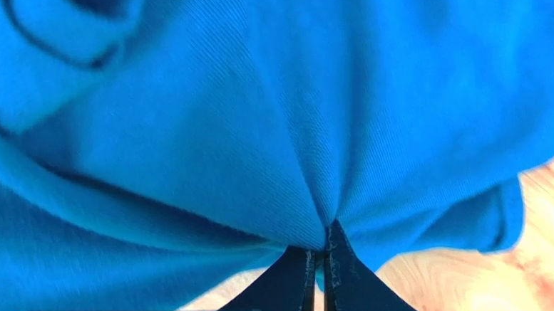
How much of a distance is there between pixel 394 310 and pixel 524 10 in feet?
0.381

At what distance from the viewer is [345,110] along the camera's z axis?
0.136m

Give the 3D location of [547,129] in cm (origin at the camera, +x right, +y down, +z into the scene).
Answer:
(9.3, -0.9, 15.1)

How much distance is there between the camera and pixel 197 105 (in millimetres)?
120

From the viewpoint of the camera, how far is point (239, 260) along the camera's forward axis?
137 millimetres

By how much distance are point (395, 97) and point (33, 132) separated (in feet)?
0.314

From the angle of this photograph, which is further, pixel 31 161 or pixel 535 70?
pixel 535 70

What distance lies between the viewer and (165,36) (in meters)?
0.116

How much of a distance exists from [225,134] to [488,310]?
143 millimetres

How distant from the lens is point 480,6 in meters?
0.142

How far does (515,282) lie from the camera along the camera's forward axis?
0.188 metres

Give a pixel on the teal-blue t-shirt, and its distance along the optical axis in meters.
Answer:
[289, 71], 0.131 meters

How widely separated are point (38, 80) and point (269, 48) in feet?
0.184

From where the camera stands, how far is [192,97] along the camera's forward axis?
4.70 inches

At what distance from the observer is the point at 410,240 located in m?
0.153

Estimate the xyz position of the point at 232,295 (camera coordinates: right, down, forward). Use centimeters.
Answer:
(-1.6, 5.0, 16.5)

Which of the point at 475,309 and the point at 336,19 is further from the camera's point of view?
the point at 475,309

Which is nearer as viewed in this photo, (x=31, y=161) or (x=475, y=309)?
(x=31, y=161)
